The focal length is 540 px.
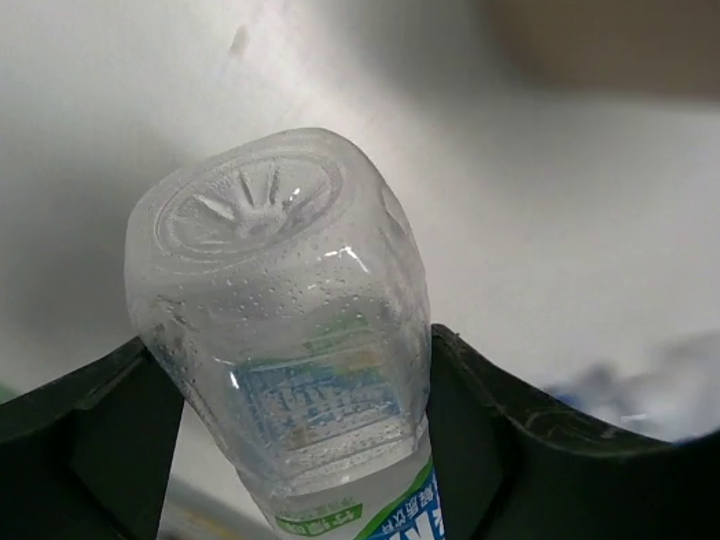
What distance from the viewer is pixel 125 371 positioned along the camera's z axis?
10.0 centimetres

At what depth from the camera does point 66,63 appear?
23.9cm

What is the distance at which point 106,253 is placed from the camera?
10.53 inches

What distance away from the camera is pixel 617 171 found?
1.163 ft

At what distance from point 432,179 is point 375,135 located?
43 mm

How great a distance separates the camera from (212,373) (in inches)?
5.51

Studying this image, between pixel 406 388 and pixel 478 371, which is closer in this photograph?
pixel 478 371

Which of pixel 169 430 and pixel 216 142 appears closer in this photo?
pixel 169 430

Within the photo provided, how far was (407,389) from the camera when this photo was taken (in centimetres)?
16.0

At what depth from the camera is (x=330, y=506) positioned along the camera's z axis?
16.7cm

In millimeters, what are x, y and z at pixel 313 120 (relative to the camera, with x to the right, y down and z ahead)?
(-24, -79, 283)

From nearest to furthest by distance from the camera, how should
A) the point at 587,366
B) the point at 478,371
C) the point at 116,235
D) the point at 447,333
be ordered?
1. the point at 478,371
2. the point at 447,333
3. the point at 116,235
4. the point at 587,366

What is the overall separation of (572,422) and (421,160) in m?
0.243

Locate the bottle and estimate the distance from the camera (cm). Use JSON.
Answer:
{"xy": [285, 322], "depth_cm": 14.6}

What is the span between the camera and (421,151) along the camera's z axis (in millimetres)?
308

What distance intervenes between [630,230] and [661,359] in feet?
0.370

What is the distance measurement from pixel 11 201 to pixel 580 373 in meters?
0.371

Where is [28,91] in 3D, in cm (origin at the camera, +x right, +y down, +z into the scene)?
(-15.3, -8.2, 23.7)
